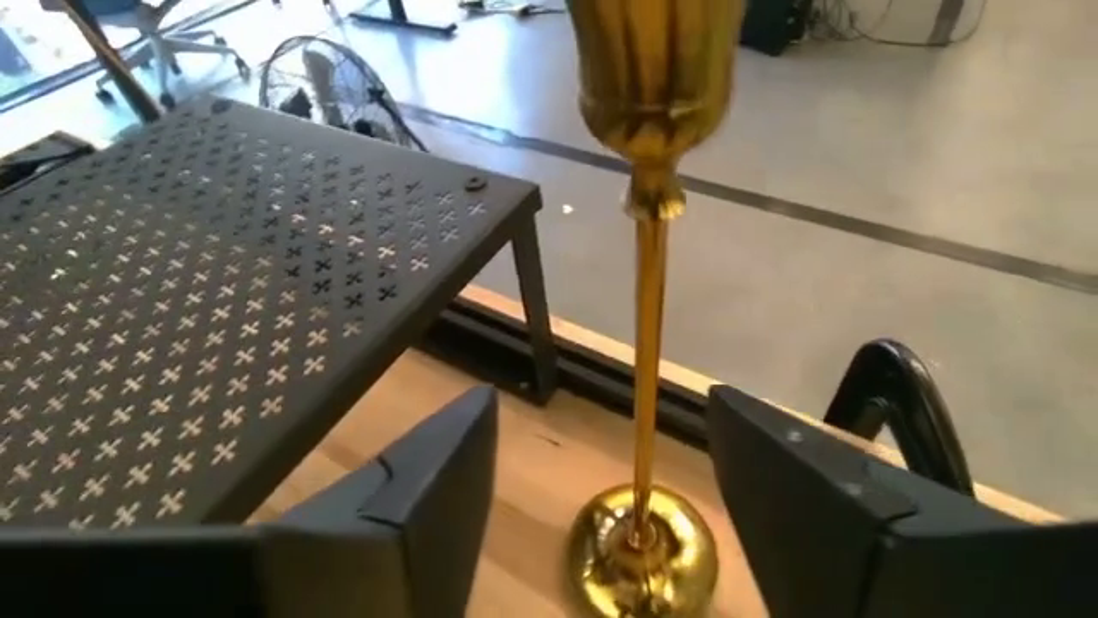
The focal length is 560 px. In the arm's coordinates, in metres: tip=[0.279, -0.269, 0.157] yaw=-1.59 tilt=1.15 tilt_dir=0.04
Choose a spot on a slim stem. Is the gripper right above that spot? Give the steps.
Slim stem: pixel (651, 345)
Where the gripper would land: (620, 472)
Gap right in the picture: about 0.010 m
Gap up in the picture: about 0.017 m
Picture right, in the arm's axes = (cos(yaw), sin(yaw)) = (cos(-1.59), sin(-1.59)) = (-0.019, -1.000)
Picture up, in the arm's axes = (-sin(yaw), cos(yaw)) = (1.000, -0.019)
Move = gap right * picture right + gap up * picture up = 0.010 * (-0.019, -1.000) + 0.017 * (1.000, -0.019) = (0.017, -0.010) m
New position = tip + move = (0.279, -0.269) + (0.017, -0.010) = (0.296, -0.279) m
Length of the move = sqrt(0.017^2 + (-0.010)^2) = 0.01972 m
Lined up (within 0.02 m)? 0.01972 < 0.02, so yes
